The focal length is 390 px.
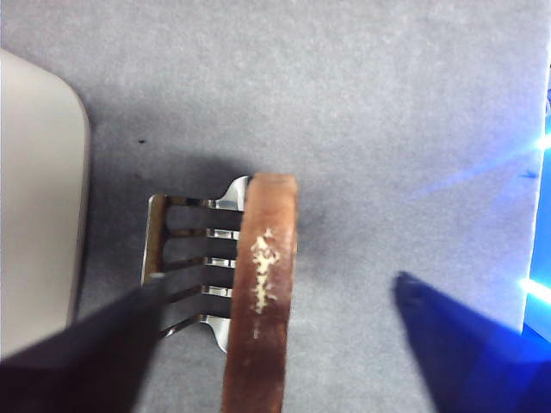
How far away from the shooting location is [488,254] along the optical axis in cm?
24.2

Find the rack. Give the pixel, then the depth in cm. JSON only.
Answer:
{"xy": [196, 261], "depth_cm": 26.5}

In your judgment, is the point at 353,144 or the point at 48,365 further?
the point at 353,144

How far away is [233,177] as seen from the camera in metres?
0.262

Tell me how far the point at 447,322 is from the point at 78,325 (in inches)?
3.57

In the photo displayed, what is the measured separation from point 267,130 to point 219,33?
0.241 ft

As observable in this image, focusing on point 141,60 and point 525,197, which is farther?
point 141,60

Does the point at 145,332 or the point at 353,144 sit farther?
the point at 353,144

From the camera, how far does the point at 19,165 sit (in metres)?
0.197

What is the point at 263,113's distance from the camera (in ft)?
0.851

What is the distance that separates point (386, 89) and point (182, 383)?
9.29 inches

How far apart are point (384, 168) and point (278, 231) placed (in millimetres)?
150

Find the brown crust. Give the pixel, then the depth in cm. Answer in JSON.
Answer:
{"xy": [262, 284], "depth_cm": 11.2}

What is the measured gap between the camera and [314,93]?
0.837ft

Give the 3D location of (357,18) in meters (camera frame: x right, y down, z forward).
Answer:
(0.048, -0.121, 0.252)

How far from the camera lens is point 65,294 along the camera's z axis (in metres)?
0.243

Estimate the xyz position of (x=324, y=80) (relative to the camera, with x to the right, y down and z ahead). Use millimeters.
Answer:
(27, -82, 254)

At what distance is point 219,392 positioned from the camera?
0.262 meters

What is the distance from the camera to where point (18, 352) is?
0.084 metres
